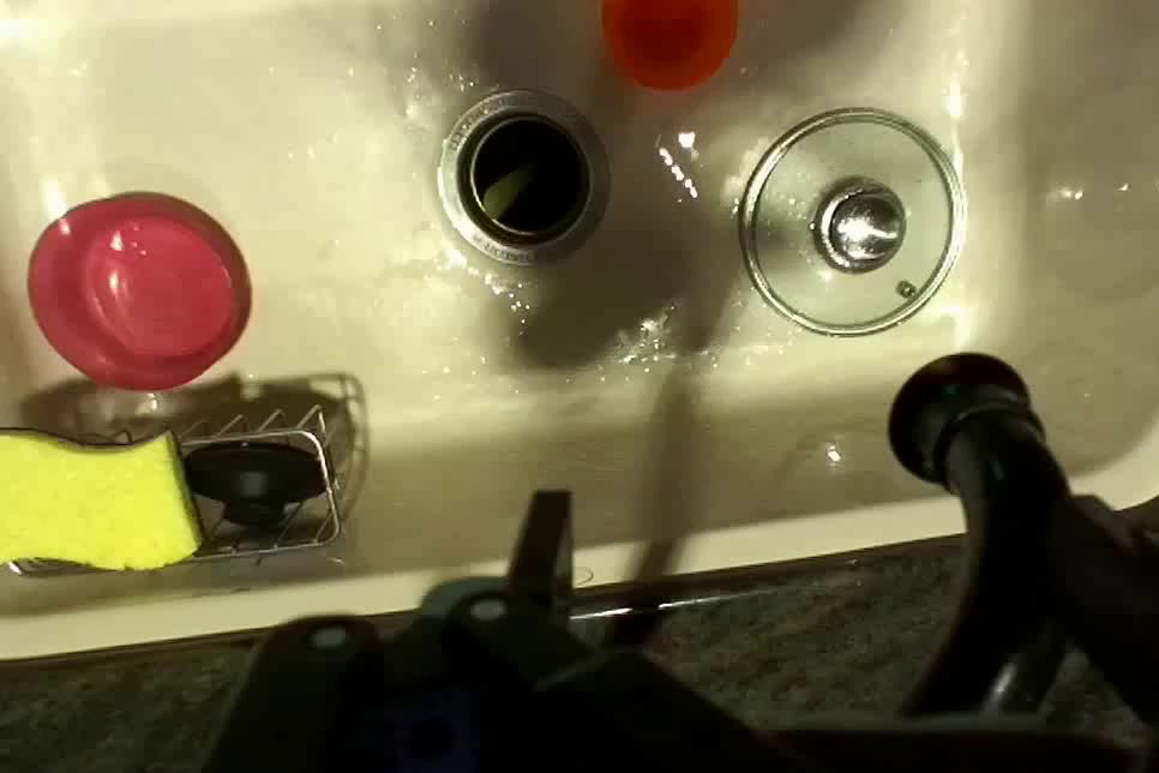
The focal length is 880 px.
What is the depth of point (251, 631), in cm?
47.4
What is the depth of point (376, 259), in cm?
60.2
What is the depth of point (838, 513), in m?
0.51
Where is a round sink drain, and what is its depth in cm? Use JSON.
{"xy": [456, 180], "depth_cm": 59.1}
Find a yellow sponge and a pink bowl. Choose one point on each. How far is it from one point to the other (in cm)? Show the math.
Yellow sponge: pixel (68, 498), depth ≈ 46.2 cm
Pink bowl: pixel (142, 289), depth ≈ 58.6 cm
Difference in the image plane ≈ 13.4 cm
Depth difference = 58.6 − 46.2 = 12.4 cm
Straight-line distance = √(difference in the image plane² + depth difference²) = √(13.4² + 12.4²) = 18.3 cm
